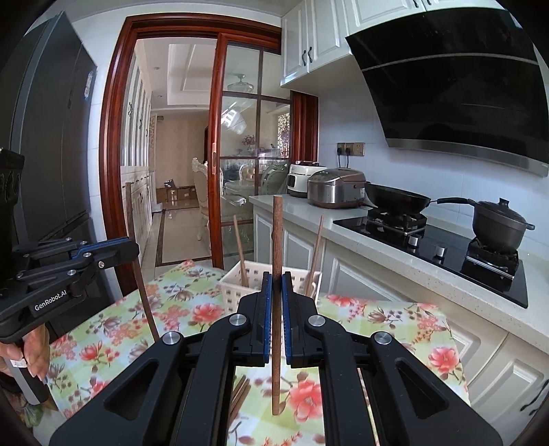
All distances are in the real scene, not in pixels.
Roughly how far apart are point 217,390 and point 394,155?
128.3 cm

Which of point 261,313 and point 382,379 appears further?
point 261,313

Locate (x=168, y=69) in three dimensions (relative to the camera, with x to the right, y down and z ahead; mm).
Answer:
(-1545, -2270, 2130)

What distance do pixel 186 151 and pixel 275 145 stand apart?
4.59m

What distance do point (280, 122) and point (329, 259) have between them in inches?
49.15

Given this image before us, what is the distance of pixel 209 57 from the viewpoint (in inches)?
92.93

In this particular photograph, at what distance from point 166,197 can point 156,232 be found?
7.823ft

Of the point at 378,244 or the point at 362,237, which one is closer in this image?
the point at 378,244

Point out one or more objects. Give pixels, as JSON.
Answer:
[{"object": "dark fridge", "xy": [51, 154]}]

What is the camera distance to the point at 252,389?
0.26 metres

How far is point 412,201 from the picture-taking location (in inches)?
25.82

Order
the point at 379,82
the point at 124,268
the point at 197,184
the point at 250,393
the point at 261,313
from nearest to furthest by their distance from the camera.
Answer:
the point at 261,313 → the point at 250,393 → the point at 379,82 → the point at 124,268 → the point at 197,184

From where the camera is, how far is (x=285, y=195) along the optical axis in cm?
155.2

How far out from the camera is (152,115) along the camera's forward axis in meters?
3.95

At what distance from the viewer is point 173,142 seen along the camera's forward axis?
494.3cm

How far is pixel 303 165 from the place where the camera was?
1.35m

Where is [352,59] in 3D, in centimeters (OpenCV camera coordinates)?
(39.0, -84.6, 77.2)

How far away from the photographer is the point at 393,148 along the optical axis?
40.34 inches
